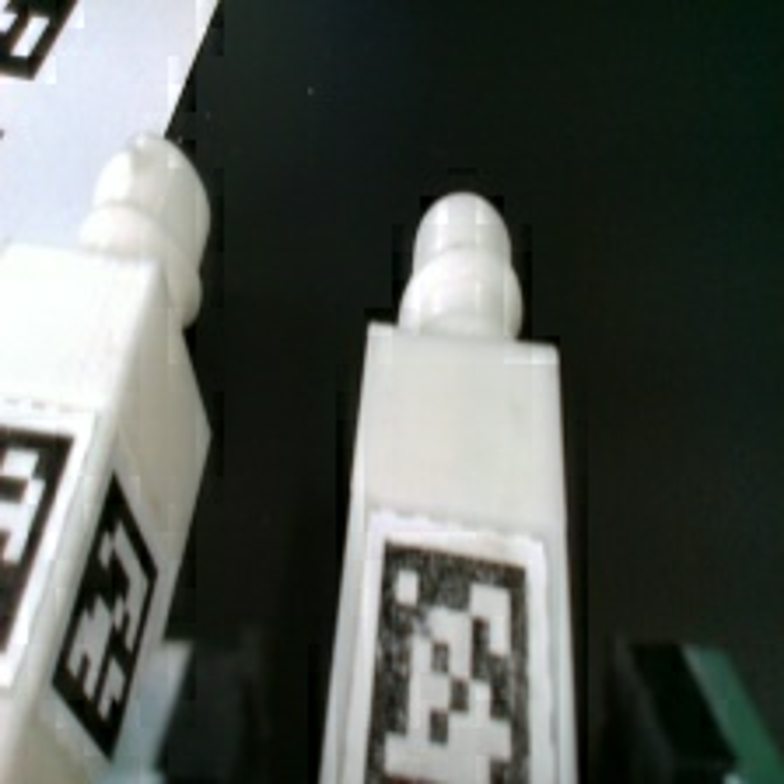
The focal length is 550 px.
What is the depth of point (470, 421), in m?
0.084
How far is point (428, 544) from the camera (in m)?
0.076
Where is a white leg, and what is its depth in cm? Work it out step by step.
Location: (456, 491)
Endpoints: (351, 488), (565, 488)
Size in pixels = 565 - 351 = 214 px
Physical size ≈ 3.1 cm
Depth = focal length × physical size / size in pixels = 550 × 3.1 / 214 = 8.0 cm
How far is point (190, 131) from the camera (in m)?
0.155
